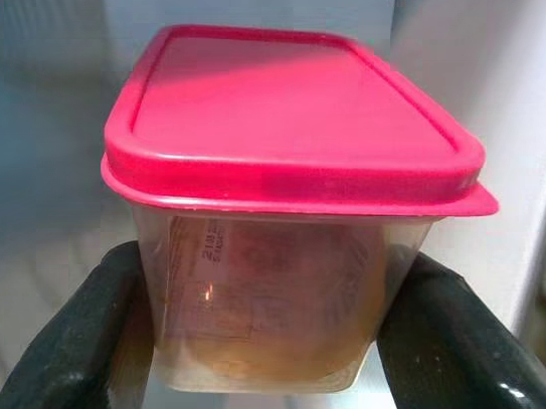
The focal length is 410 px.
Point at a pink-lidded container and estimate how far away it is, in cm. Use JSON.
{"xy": [286, 171], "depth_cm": 5.9}
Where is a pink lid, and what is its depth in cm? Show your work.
Position in the image: (232, 120)
Endpoints: (111, 114), (463, 129)
Size in pixels = sqrt((463 - 111)^2 + (129 - 114)^2) = 352 px
Physical size ≈ 6.2 cm
Depth = focal length * physical size / size in pixels = 410 * 6.2 / 352 = 7.2 cm
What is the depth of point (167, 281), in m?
0.078
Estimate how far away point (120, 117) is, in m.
0.070
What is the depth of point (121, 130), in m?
0.065
